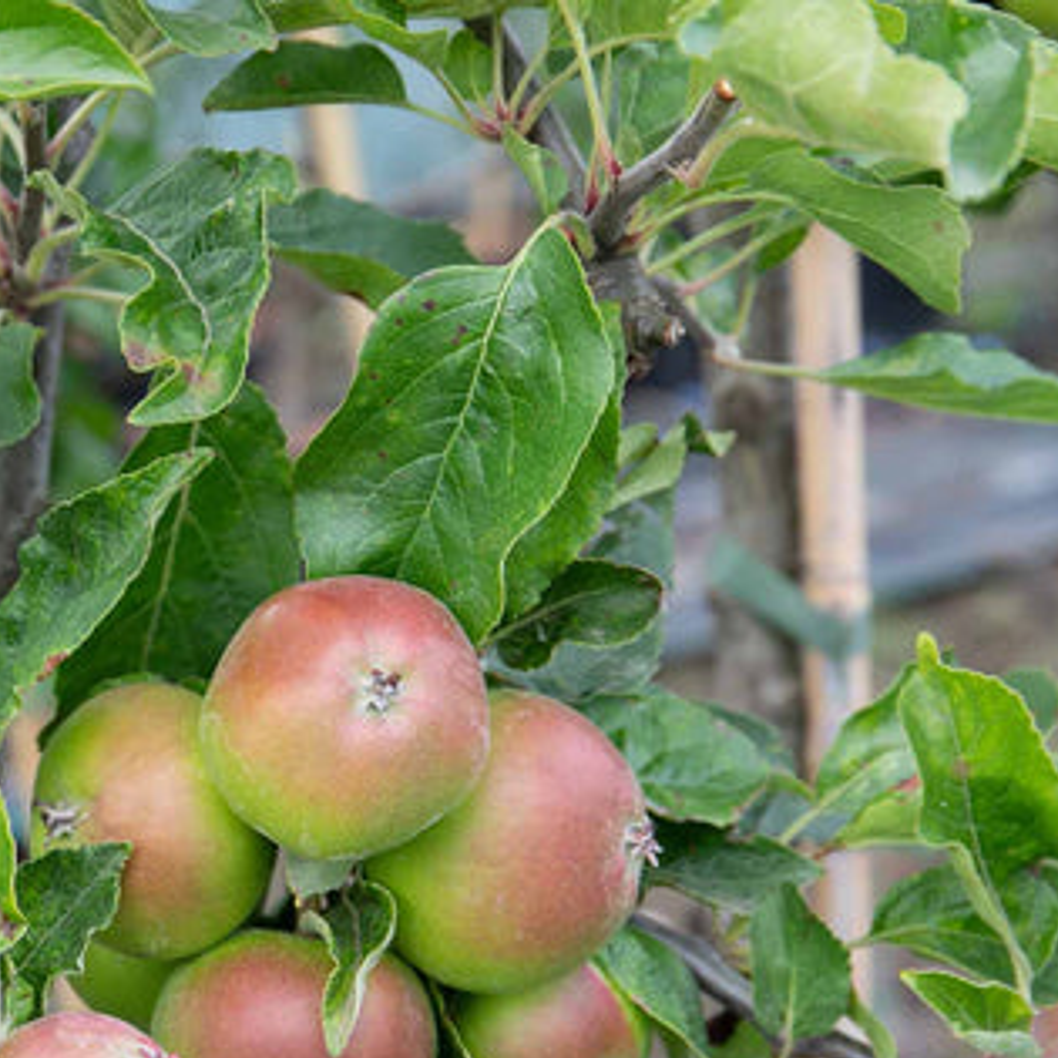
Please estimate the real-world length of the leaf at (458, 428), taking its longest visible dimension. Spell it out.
Seventy-six millimetres
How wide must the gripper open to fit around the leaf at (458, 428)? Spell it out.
Forty-six millimetres
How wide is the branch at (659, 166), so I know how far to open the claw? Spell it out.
Seven millimetres
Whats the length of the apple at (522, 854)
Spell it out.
Sixty millimetres
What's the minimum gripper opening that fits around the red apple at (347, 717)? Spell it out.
Fifty-six millimetres
